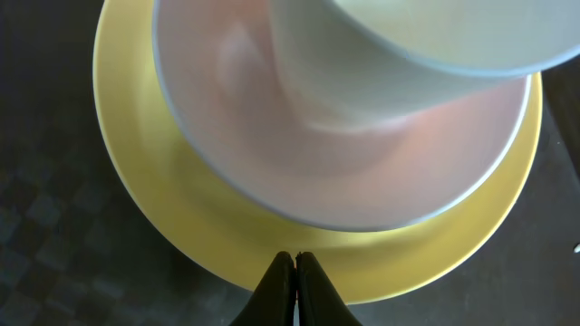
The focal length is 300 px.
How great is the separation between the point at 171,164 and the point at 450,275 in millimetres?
135

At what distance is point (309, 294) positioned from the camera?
0.07 m

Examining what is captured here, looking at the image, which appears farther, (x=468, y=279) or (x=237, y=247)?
(x=468, y=279)

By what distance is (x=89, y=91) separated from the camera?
12.8cm

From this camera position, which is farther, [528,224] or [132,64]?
[528,224]

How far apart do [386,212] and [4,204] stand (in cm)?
14.8

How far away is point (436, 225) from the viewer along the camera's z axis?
0.12 metres

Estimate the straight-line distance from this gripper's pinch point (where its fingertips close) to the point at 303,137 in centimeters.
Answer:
5.0

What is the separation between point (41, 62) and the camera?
0.13m

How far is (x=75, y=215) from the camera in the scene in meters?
0.12

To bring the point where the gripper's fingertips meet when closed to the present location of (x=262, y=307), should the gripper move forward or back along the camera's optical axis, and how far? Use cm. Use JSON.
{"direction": "back", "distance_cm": 3.4}

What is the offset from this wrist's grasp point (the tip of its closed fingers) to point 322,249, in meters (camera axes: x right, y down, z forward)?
(0.013, 0.002, 0.026)

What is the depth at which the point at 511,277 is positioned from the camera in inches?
5.58

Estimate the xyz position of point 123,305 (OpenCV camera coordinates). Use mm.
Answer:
(-69, 59, 120)

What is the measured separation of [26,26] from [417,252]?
194 millimetres

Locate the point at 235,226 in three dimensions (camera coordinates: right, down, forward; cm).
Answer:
(-2.3, 2.5, 11.8)

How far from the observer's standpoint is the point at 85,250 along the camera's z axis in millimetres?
120

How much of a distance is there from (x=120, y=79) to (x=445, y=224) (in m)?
0.14

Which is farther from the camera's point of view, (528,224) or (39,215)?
(528,224)

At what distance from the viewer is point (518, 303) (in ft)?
0.46

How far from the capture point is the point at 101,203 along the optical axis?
123 millimetres

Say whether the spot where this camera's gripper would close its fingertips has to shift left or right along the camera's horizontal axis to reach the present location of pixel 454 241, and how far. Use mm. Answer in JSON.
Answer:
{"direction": "right", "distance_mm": 67}

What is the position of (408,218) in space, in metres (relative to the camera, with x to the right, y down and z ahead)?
(0.033, 0.016, 0.083)

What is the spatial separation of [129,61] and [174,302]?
0.325 feet
